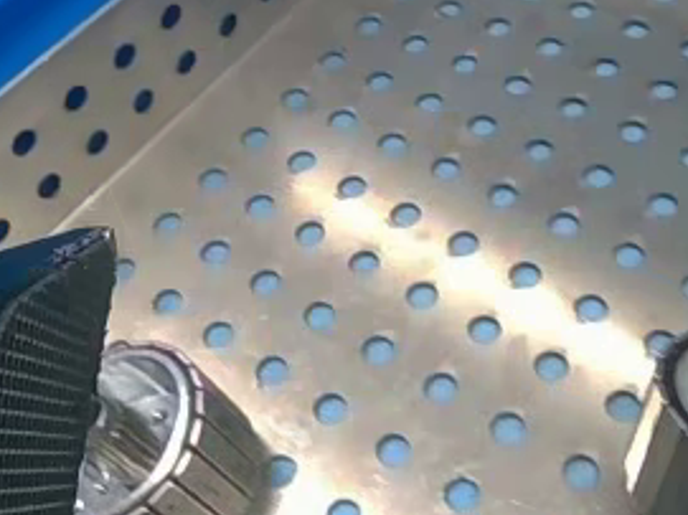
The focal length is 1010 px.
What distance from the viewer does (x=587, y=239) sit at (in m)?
0.23

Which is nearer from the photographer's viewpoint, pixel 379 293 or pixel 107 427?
pixel 107 427

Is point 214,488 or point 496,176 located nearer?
point 214,488

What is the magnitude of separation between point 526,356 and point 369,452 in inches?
1.51

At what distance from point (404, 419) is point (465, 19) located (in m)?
0.12

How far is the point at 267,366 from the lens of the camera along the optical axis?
0.714 ft

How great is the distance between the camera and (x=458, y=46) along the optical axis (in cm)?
26.7

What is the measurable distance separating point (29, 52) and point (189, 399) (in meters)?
0.09

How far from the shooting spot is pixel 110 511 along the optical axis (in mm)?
174

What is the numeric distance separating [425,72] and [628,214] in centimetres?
6.7

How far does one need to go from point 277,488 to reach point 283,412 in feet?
0.05

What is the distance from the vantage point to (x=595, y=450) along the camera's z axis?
0.649ft

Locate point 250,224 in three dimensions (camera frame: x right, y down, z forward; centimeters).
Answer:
(-2.2, -0.8, 24.0)

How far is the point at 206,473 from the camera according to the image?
0.593 ft

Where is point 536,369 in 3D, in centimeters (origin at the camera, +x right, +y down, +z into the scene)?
(4.0, 2.3, 21.0)

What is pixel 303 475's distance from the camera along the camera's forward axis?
0.665 feet

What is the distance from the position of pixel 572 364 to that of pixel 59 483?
0.463 feet

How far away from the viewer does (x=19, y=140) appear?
0.22m

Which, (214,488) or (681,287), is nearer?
(214,488)

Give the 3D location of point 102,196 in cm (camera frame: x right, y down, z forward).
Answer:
(-6.0, -1.5, 25.1)

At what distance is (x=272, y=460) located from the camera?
20.6 cm
